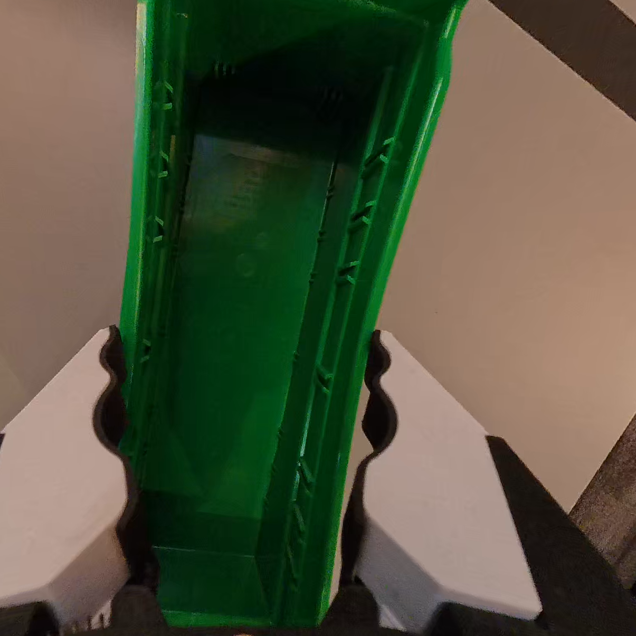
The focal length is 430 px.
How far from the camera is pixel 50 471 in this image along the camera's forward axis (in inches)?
2.69

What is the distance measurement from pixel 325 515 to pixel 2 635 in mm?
120

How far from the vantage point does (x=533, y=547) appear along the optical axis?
0.069m

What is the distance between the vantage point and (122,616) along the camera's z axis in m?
0.049

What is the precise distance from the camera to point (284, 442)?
20.5cm

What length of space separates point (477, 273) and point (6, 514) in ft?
1.111

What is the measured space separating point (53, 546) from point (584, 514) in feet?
5.002

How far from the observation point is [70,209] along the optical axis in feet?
0.874

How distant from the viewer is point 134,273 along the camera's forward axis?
12.8 centimetres

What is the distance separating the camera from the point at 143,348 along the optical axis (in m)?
0.146

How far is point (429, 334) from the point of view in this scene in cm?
34.2

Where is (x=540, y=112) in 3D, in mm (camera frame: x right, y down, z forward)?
(150, -140, 351)

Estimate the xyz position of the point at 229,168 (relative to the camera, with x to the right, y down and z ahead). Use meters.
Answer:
(-0.044, -0.069, 0.206)

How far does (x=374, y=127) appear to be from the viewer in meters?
0.181

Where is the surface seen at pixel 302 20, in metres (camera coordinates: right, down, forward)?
(-0.008, -0.106, 0.170)
